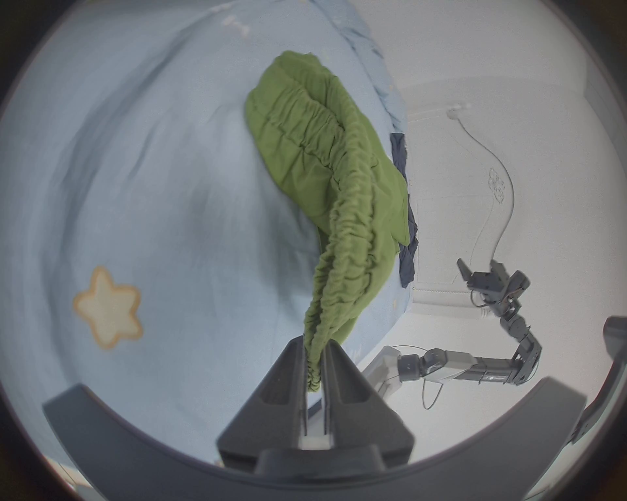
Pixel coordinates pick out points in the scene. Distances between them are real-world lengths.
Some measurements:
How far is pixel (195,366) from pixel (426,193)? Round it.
119 centimetres
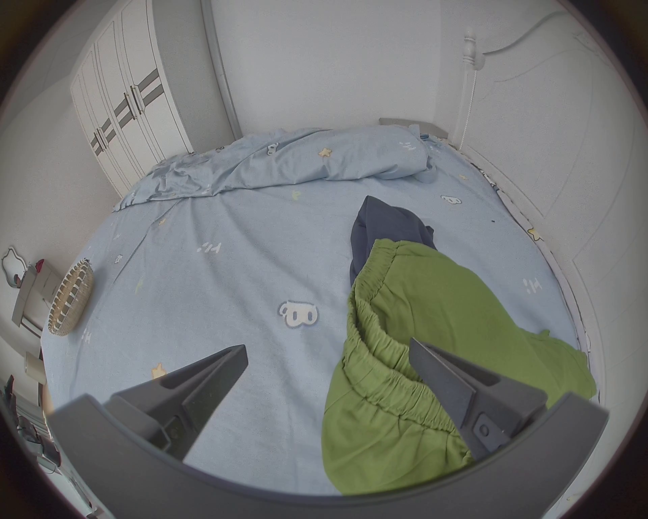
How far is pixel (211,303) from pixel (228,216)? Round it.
22 centimetres
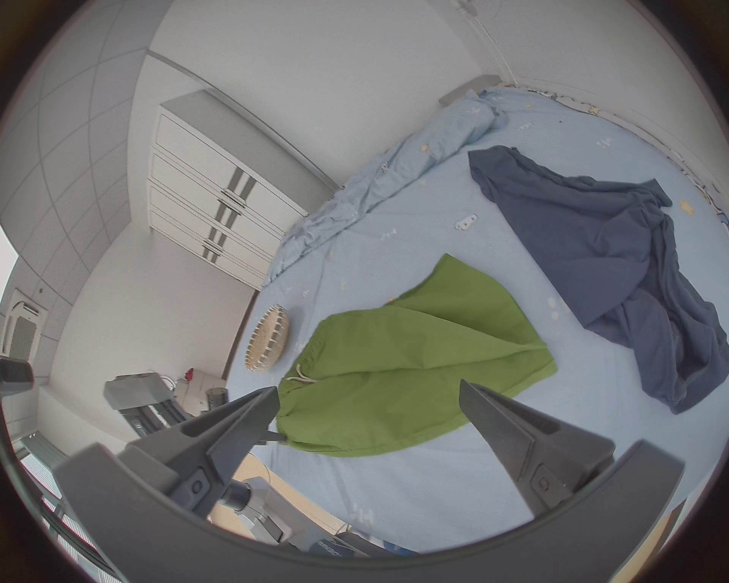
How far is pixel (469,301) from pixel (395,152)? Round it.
72 centimetres
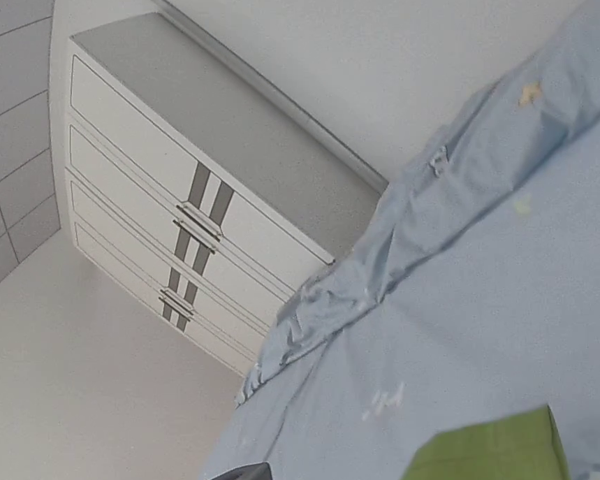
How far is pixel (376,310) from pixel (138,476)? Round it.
335 centimetres
